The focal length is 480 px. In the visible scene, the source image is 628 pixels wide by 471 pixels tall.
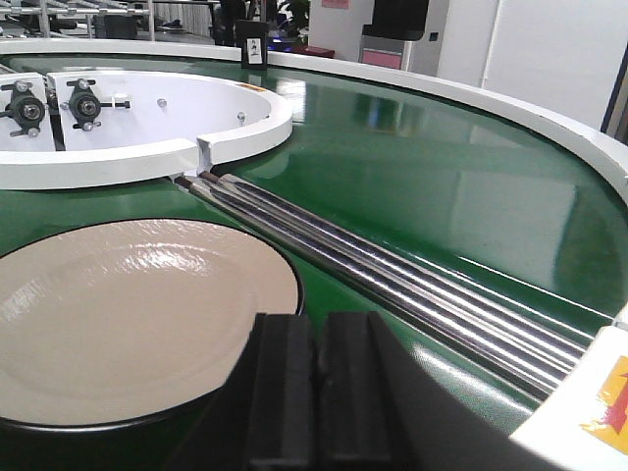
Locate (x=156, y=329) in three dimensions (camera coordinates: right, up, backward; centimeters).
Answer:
(-10.5, -7.2, -32.6)

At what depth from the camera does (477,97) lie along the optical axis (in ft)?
3.80

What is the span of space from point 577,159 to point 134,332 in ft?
2.55

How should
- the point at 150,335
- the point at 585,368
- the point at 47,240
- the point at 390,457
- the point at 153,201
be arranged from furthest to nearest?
the point at 153,201 → the point at 47,240 → the point at 150,335 → the point at 585,368 → the point at 390,457

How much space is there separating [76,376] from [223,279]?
12.2cm

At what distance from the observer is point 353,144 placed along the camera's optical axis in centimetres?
84.3

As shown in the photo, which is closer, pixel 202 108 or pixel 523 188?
pixel 523 188

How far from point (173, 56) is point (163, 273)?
4.345 feet

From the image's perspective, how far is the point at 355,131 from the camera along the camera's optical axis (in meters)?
0.92

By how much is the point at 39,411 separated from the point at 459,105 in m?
1.12

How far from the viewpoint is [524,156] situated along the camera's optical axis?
0.83m

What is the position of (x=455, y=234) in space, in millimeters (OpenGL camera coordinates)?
(160, -15, -552)

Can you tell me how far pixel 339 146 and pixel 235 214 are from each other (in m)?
0.32

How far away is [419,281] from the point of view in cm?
45.8

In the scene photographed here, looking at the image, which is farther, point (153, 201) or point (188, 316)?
point (153, 201)

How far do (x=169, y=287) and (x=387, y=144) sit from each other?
573mm

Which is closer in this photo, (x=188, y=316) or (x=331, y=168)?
(x=188, y=316)

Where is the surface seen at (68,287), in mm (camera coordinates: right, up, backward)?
(-179, -48, -357)

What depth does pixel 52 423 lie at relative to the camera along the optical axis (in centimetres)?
24.0

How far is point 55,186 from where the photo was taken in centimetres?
56.5

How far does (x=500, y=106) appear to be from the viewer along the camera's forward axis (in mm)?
1090

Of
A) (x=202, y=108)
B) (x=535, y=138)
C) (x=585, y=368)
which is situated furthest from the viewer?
(x=202, y=108)

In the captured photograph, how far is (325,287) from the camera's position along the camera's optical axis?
1.432 ft
